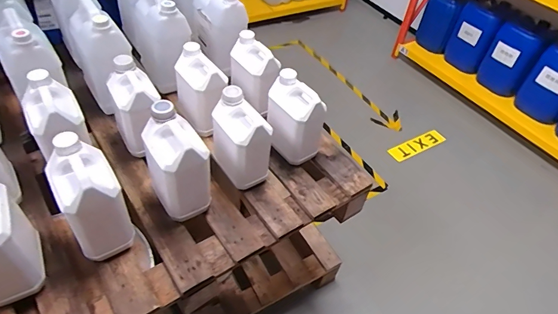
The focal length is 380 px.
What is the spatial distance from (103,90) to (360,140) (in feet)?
5.384

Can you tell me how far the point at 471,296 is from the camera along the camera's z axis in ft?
4.724

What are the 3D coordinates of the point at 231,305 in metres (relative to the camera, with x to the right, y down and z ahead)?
(-0.172, 0.538, 1.386)

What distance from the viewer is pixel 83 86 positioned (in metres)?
1.229

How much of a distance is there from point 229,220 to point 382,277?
0.827 meters

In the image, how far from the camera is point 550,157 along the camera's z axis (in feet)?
7.900

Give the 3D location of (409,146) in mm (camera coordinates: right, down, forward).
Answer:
(778, -62, 2279)

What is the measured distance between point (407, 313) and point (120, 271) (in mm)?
1112

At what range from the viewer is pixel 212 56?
4.525ft

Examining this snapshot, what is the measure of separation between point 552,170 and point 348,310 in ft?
5.392

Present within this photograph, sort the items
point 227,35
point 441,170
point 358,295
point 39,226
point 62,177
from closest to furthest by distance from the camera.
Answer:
point 62,177 → point 39,226 → point 227,35 → point 358,295 → point 441,170

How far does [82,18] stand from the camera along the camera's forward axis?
111.5cm

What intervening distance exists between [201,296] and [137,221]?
24.4 centimetres

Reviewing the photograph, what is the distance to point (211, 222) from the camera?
965mm

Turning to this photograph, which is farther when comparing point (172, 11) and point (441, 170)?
point (441, 170)

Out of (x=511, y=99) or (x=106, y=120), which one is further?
(x=511, y=99)

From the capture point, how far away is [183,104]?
3.860 ft

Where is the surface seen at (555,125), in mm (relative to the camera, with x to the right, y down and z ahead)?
(1666, -189, 2304)

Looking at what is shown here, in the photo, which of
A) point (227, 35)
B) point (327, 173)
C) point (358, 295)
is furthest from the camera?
point (358, 295)

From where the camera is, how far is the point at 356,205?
1.129 m

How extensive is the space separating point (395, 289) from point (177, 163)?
111.3 centimetres

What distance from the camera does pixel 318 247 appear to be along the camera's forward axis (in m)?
1.571

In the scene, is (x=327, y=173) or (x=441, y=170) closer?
(x=327, y=173)
